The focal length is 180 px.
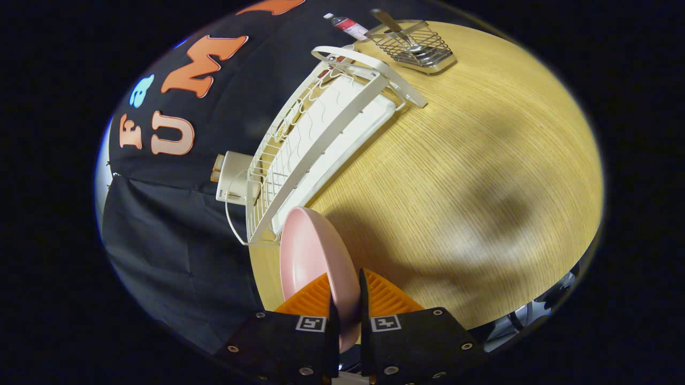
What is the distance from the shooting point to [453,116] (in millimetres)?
128

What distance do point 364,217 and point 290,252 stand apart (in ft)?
0.47

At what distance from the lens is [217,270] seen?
68.9cm

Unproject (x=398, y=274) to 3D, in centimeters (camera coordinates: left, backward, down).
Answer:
(-4.8, -14.4, 7.9)

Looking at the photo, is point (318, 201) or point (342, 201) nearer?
point (342, 201)

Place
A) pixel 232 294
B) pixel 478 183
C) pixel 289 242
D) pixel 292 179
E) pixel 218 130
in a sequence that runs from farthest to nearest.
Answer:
pixel 232 294
pixel 218 130
pixel 289 242
pixel 292 179
pixel 478 183

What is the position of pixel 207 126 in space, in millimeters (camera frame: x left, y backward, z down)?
(604, -513, -364)

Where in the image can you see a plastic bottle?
(347, 24)

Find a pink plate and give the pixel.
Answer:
[310,251]

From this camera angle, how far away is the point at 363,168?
7.61 inches

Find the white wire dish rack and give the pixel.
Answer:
(316, 144)

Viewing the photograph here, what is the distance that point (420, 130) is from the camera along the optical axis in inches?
5.93

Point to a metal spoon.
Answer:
(398, 29)

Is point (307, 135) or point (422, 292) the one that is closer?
point (422, 292)

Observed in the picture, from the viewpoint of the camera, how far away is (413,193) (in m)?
0.15

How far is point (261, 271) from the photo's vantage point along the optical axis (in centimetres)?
43.7

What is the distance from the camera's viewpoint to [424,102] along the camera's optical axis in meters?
0.14

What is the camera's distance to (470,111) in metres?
0.12

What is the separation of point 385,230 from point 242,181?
1.602 ft

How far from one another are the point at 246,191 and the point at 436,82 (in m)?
0.42

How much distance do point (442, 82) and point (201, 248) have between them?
113.6cm

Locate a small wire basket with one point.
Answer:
(419,45)

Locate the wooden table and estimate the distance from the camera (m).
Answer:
(471,177), 0.117 m
